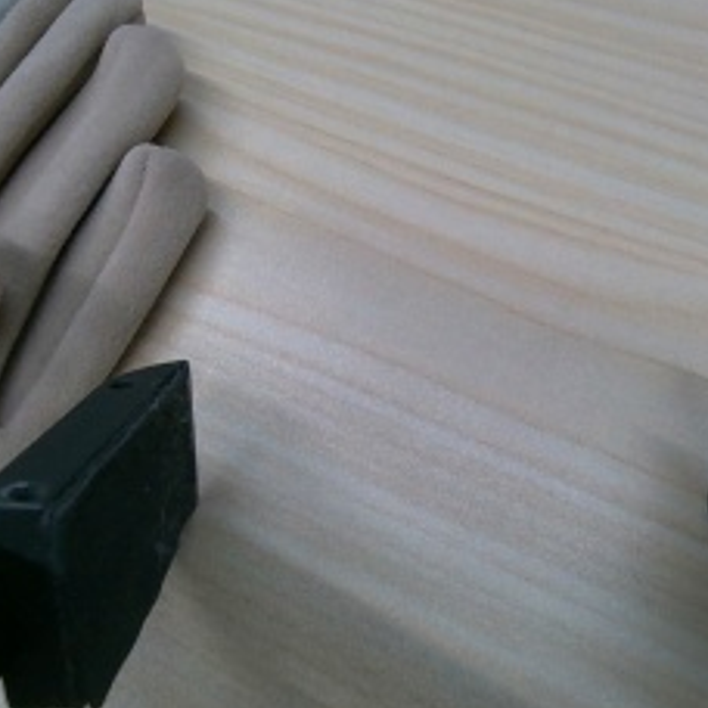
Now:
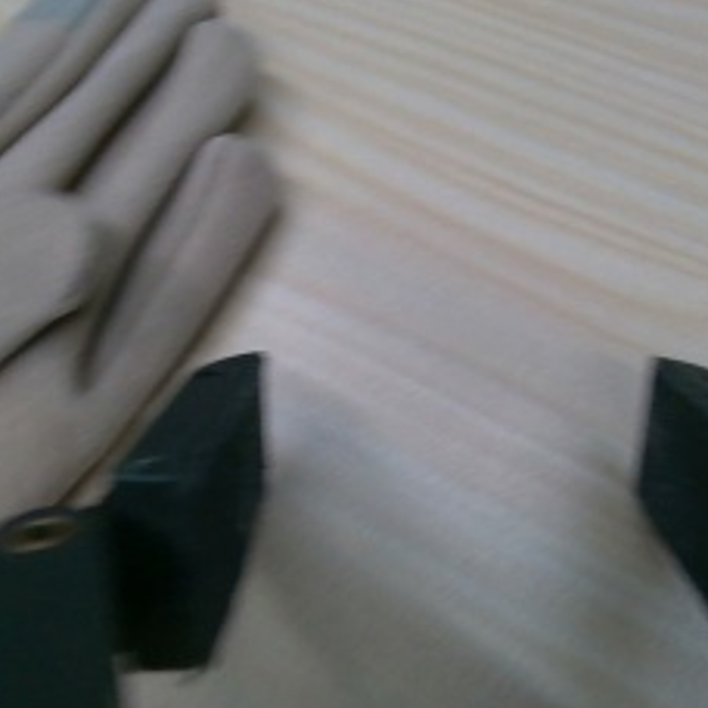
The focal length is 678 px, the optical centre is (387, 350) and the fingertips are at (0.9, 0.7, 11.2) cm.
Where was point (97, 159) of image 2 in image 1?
[12, 176]
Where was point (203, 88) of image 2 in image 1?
[124, 96]
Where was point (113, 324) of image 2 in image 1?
[30, 348]
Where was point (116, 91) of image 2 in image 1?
[29, 104]
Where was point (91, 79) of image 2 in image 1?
[2, 92]
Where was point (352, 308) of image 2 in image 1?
[291, 319]
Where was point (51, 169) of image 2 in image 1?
out of view
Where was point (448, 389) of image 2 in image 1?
[393, 396]
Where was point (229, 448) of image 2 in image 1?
[120, 467]
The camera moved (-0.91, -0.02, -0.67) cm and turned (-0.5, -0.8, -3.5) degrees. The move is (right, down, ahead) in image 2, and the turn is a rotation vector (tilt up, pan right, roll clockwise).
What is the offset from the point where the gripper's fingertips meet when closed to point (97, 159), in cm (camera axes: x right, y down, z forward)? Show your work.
Match in image 1: (12, 176)
Lens distortion: small
With the camera's turn undone = (12, 176) rotated by (0.5, 0.8, 3.5) degrees = (35, 149)
Disparity in x = 35 - 97 = -62 px
Pixels from centre = 35 - 387 = -352 px
Depth = (focal length * move right - pixels from centre * move ahead) / disparity = (678 * (-0.91) - (-352) * (-0.67)) / (-62) = (-616.98 - 235.84) / (-62) = -852.82 / (-62) = 13.8 cm
Right of the camera = (x - centre x) * depth / focal length = (97 - 387) * 13.8 / 678 = -5.9 cm
Down from the camera = (y - centre y) * depth / focal length = (159 - 350) * 13.8 / 678 = -3.9 cm
Offset = (right, down, depth) - fingertips = (-5.9, -3.9, 13.8) - (0.9, 0.7, 11.2) = (-6.8, -4.6, 2.6) cm
Is that point where the fingertips would close? no
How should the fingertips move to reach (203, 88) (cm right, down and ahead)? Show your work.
Match in image 1: (124, 96)
Lens distortion: small
With the camera's turn undone = (124, 96) rotated by (0.5, 0.8, 3.5) degrees = (150, 75)
Disparity in x = 150 - 203 = -53 px
Pixels from centre = 150 - 387 = -237 px
Depth = (focal length * move right - pixels from centre * move ahead) / disparity = (678 * (-0.91) - (-237) * (-0.67)) / (-53) = (-616.98 - 158.79) / (-53) = -775.77 / (-53) = 14.6 cm
Right of the camera = (x - centre x) * depth / focal length = (203 - 387) * 14.6 / 678 = -4.0 cm
Down from the camera = (y - centre y) * depth / focal length = (88 - 350) * 14.6 / 678 = -5.6 cm
Offset = (right, down, depth) - fingertips = (-4.0, -5.6, 14.6) - (0.9, 0.7, 11.2) = (-4.9, -6.3, 3.4) cm
Is that point where the fingertips would close? no
